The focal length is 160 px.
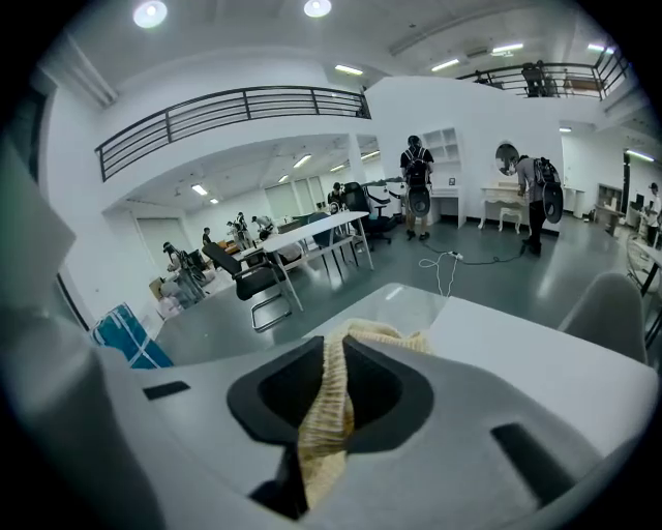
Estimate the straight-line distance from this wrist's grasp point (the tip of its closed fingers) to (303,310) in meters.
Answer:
1.61

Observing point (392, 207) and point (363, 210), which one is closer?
point (363, 210)

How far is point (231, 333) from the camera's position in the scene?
4.928 feet

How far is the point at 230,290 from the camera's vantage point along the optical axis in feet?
8.68

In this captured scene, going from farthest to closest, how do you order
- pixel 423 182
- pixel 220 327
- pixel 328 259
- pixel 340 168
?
pixel 340 168 → pixel 328 259 → pixel 423 182 → pixel 220 327

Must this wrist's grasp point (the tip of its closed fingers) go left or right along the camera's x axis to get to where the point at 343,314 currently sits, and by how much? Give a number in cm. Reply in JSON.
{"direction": "right", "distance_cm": 3.6}

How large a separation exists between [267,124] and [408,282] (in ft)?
11.35

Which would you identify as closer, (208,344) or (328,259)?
(208,344)

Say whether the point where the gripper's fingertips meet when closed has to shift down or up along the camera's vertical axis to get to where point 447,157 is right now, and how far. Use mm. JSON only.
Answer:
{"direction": "up", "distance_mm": 2000}

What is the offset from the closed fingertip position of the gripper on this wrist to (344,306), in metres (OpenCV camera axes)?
(0.116, 0.410, 1.381)

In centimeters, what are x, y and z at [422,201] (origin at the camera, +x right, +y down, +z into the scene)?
(134.4, -88.6, 210.1)

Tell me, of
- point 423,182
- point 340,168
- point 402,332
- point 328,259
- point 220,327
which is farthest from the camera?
point 340,168

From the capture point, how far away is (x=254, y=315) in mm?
1719

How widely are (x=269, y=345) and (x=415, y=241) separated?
8.099 ft

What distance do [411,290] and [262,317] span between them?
1716mm

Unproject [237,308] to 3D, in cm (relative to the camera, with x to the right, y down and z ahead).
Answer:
(-138.3, 70.7, 197.4)

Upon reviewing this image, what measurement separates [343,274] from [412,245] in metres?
1.18

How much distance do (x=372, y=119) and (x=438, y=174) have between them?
2269mm

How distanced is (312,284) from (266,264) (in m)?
0.83

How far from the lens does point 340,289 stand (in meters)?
1.78

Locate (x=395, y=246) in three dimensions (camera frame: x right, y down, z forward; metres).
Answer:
(0.988, -0.206, 2.393)

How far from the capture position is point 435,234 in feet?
7.89

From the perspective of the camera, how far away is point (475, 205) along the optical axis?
232.5 centimetres

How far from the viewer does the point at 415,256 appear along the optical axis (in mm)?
1977

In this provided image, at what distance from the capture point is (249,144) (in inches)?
86.42

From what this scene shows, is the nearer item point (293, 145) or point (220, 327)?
point (220, 327)

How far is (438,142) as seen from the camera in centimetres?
224.3
